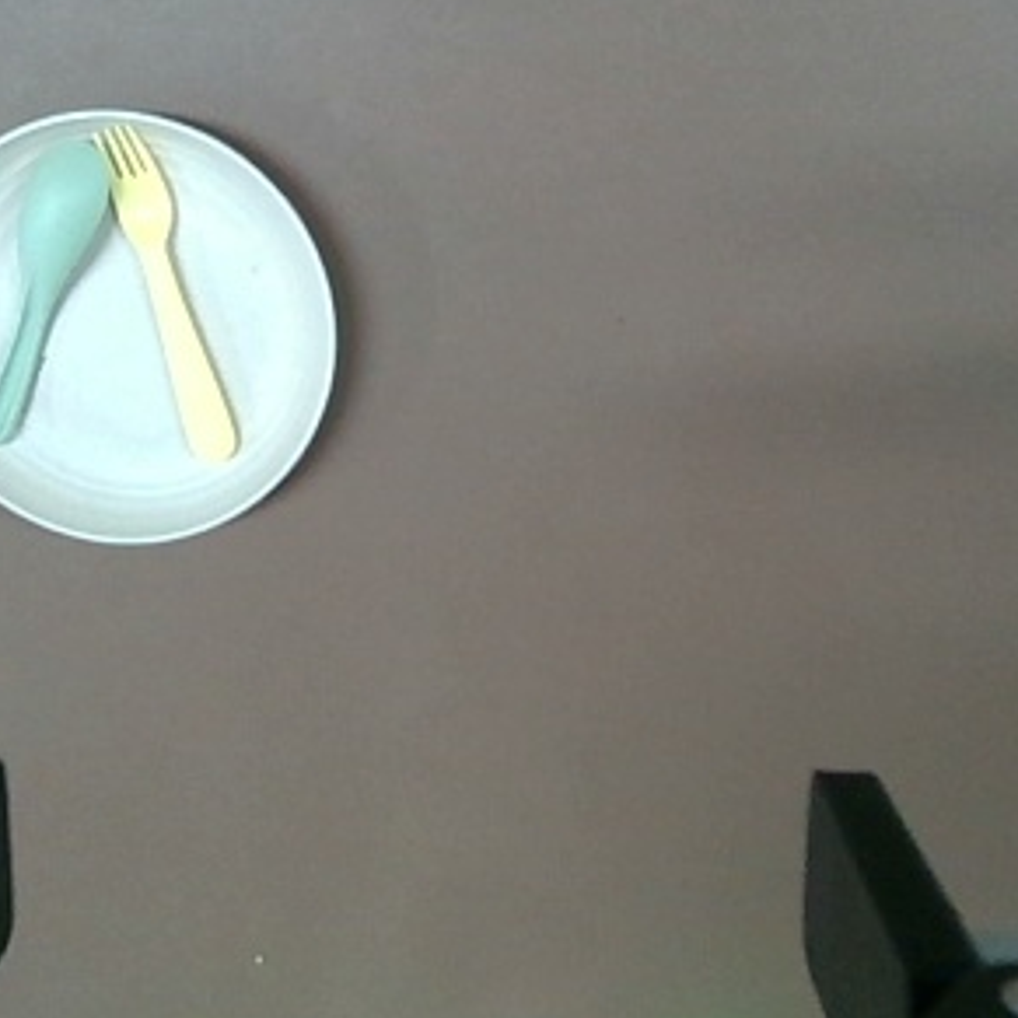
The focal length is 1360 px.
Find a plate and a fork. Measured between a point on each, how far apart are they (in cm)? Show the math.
Plate: pixel (103, 470), depth ≈ 64.7 cm
Fork: pixel (141, 183), depth ≈ 61.1 cm
Offset across the image ≈ 13.6 cm
Depth offset = 64.7 - 61.1 = 3.6 cm
Straight-line distance = √(offset across the image² + depth offset²) = √(13.6² + 3.6²) = 14.1 cm
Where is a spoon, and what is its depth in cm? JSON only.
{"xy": [61, 215], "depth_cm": 60.0}
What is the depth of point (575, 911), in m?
0.686
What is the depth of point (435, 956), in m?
0.694
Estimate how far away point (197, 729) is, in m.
0.674
